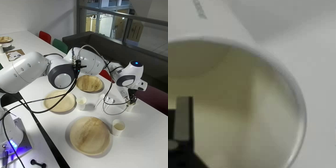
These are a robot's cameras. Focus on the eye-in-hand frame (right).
Prompt: Distance of point (182, 139) from the lens?
Response: 0.124 meters.

Prompt: How far are the cup @ (224, 95) and point (320, 98) from each other?
Response: 0.074 meters.

Prompt: Guess how far the cup @ (224, 95) is from the lens.
Response: 0.200 meters.

Prompt: depth of point (227, 5)
Response: 0.207 meters.

